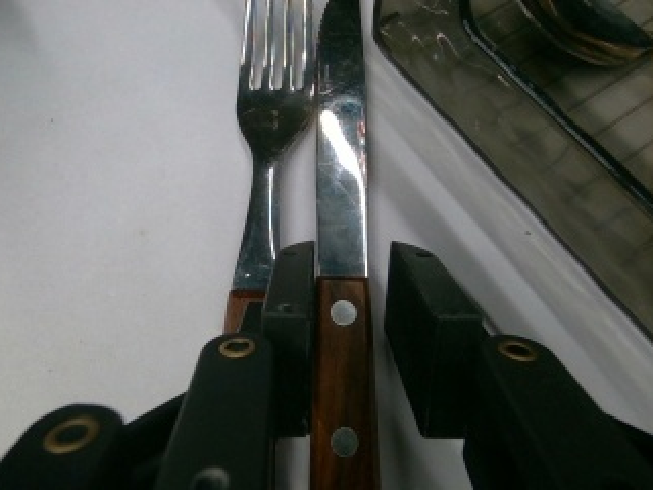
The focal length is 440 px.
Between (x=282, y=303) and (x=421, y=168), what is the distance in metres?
0.07

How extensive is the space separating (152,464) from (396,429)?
0.06m

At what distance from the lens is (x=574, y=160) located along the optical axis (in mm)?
98

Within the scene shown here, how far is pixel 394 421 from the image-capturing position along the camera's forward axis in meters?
0.10

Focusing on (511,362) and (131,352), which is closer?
(511,362)

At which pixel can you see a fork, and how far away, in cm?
(270, 131), 12.7 cm

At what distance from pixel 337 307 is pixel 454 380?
0.085 feet

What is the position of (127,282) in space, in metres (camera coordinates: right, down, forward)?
(-0.053, 0.010, 0.116)

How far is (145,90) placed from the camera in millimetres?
137

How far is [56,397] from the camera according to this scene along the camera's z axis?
106 mm

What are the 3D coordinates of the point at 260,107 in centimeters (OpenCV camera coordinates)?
(-2.0, -4.1, 13.1)

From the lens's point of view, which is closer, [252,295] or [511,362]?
[511,362]

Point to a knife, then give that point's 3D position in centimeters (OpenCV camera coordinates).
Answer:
(343, 205), at (0.4, -0.9, 10.0)

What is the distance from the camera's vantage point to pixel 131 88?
137 millimetres

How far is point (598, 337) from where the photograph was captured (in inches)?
4.32

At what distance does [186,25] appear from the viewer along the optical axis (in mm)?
146

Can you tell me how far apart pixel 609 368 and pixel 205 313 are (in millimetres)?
99

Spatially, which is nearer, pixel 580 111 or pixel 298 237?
pixel 298 237

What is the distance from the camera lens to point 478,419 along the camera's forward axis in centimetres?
6.7
